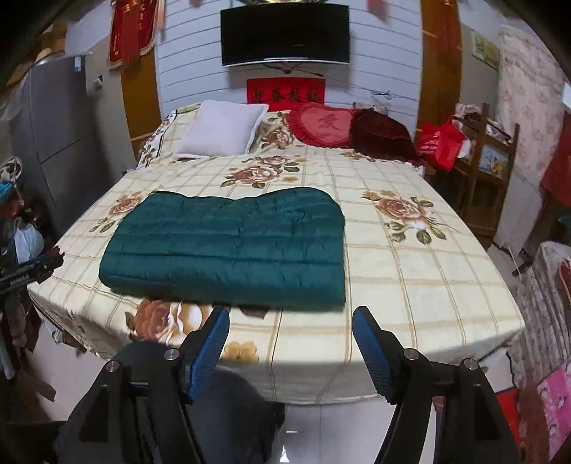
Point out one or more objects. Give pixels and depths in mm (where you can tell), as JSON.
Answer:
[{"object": "wooden shelf", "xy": [493, 168]}, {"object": "bed", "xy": [410, 278], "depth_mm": 372}]

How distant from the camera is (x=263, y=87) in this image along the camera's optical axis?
3.512ft

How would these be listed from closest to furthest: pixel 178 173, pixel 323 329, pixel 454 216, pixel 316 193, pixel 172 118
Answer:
pixel 323 329 → pixel 316 193 → pixel 454 216 → pixel 178 173 → pixel 172 118

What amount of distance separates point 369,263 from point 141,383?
0.41 m

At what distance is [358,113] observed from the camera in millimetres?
1100

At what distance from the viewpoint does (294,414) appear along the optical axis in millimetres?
520

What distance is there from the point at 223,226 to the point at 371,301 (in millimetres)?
275

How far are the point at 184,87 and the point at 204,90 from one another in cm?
15.4

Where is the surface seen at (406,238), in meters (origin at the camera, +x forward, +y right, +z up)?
(0.462, 0.280, 0.034)

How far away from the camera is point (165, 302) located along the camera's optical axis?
34.7 cm

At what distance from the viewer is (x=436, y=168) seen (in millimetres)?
995

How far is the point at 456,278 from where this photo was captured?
1.197 feet

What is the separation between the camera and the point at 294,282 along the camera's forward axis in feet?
0.99

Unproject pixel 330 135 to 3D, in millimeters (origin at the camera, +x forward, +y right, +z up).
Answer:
(1113, 248, 671)

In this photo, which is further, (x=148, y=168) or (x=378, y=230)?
(x=148, y=168)

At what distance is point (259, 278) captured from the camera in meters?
0.30

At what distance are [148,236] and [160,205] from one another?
0.412ft

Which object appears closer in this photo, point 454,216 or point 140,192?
point 454,216
